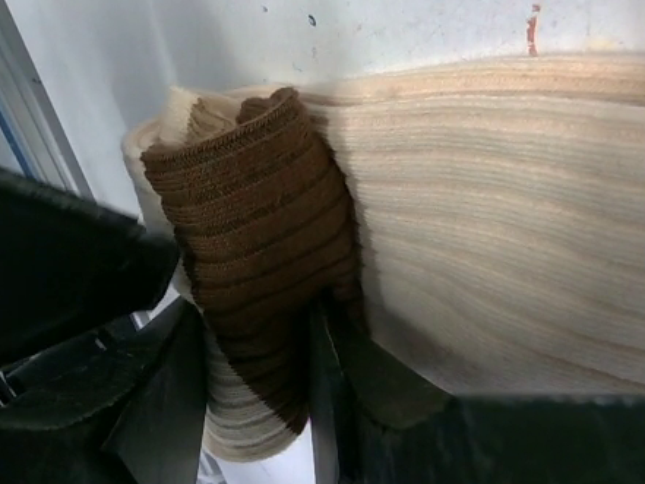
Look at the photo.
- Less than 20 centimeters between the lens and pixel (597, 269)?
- Yes
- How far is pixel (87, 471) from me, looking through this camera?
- 6 centimeters
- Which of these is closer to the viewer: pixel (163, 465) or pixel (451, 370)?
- Pixel (163, 465)
